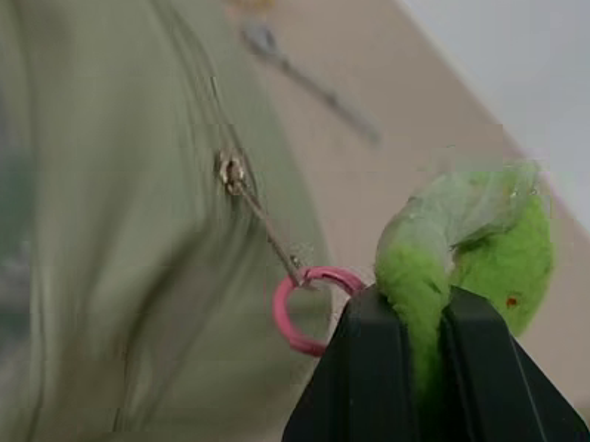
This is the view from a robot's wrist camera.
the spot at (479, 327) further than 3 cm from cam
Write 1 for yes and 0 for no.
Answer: 1
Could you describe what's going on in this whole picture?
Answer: A dark gripper holds a fuzzy green item beside an olive-green fabric piece with a zipper, and a pink ring hangs near the zipper pull. Behind them is a blurry pale beige surface with a grey, slender object lying on it. The upper right corner is a plain light grey.
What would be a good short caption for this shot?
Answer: Gripper with green fuzz beside zippered fabric
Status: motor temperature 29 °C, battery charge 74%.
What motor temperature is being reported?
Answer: 29 °C
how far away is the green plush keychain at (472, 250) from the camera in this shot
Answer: 10.6 cm
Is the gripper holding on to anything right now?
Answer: Yes, a fuzzy bright green item with a whitish part is held at its dark fingers.
